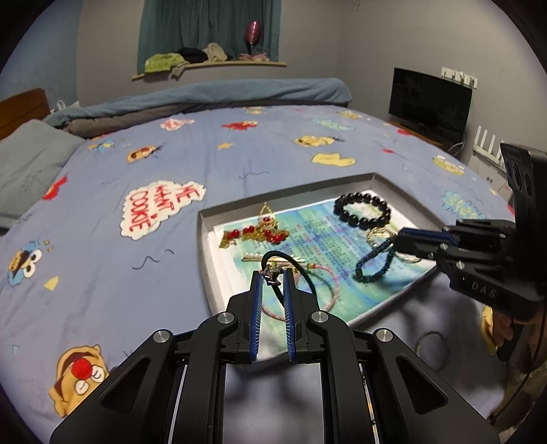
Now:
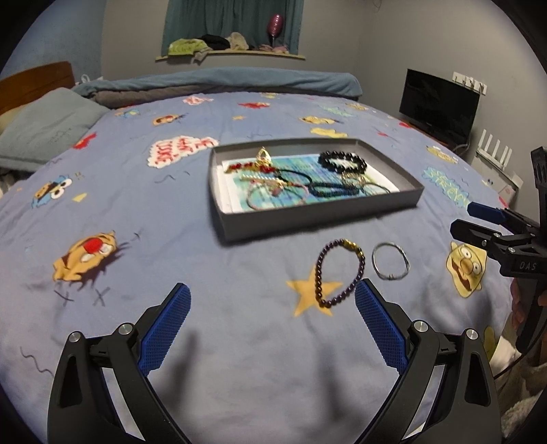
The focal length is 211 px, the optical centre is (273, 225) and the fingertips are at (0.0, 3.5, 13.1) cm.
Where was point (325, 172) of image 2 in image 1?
[346, 229]
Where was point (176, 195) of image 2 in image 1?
[163, 292]
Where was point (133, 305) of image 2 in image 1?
out of view
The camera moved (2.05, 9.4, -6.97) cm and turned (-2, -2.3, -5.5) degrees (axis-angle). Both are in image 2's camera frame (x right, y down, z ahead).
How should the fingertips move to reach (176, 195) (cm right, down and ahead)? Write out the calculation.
Match in image 1: (163, 292)
Lens distortion: too large to triangulate
Estimated depth ≈ 26.6 cm
Right of the camera ≈ -13.3 cm
Down from the camera ≈ -4.1 cm
From the fingertips = (right, down, depth) − fingertips = (-13.3, -4.1, 26.6) − (0.0, 3.5, 13.1) = (-13.3, -7.6, 13.5) cm
Between the fingers? no
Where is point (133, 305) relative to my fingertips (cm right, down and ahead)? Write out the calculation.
Match in image 1: out of view, so can't triangulate
Estimated depth ≈ 13.9 cm
Right of the camera ≈ -11.7 cm
Down from the camera ≈ 6.7 cm
From the fingertips = (right, down, depth) − fingertips = (-11.7, 6.7, 13.9) − (0.0, 3.5, 13.1) = (-11.7, 3.2, 0.8) cm
Between the fingers? no
